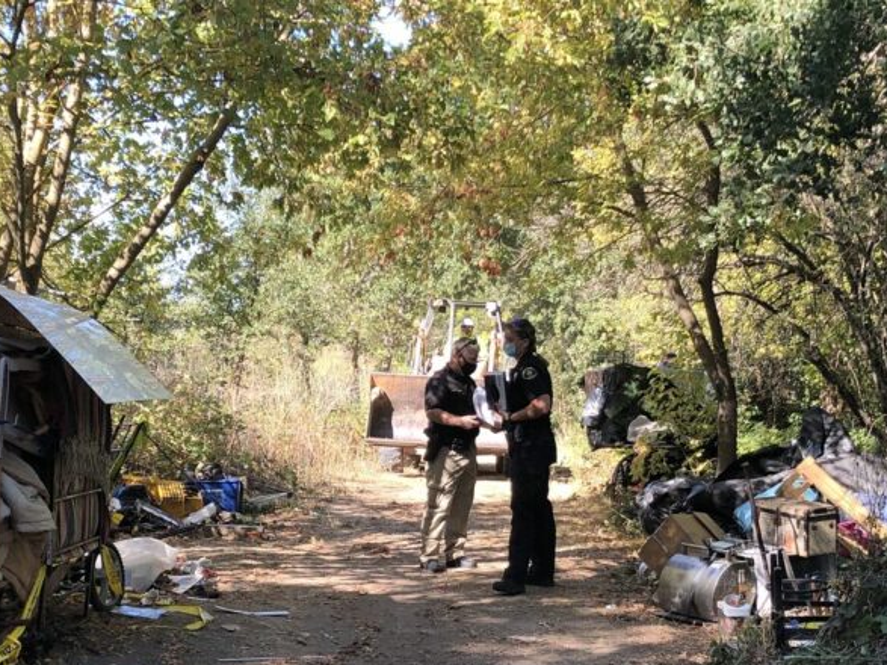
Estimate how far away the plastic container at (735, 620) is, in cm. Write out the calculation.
Edge pixels: (732, 593), (732, 640)
True span ≈ 29.3 cm
Span in pixels = 640 - 593 = 47 px
Focal length ≈ 1020 px
Distance from the camera = focal length * true span / span in pixels = 1020 * 29.3 / 47 = 635.9 cm
